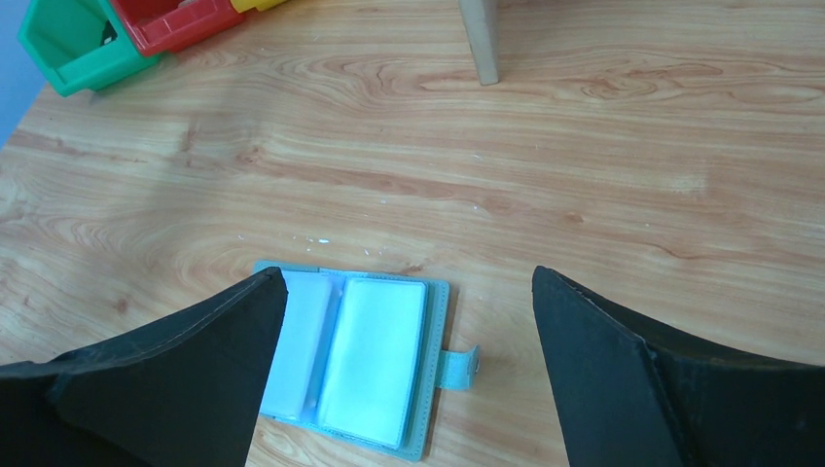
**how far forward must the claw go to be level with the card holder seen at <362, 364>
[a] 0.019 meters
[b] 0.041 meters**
[a] 0.019 meters

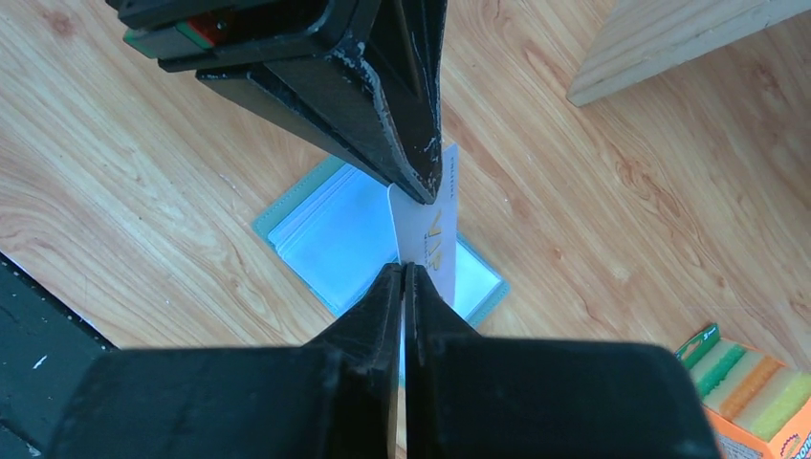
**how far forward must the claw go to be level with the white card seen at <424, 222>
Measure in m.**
0.019 meters

